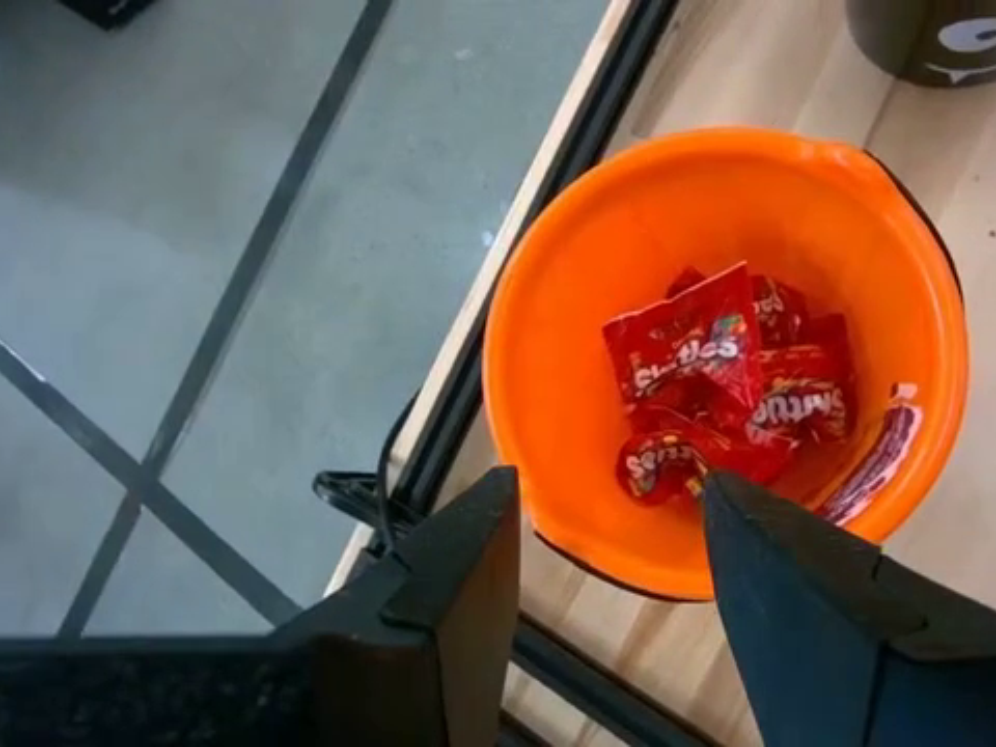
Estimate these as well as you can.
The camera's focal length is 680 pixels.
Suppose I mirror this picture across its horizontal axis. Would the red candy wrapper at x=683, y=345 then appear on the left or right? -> right
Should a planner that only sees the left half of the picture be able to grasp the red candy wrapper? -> no
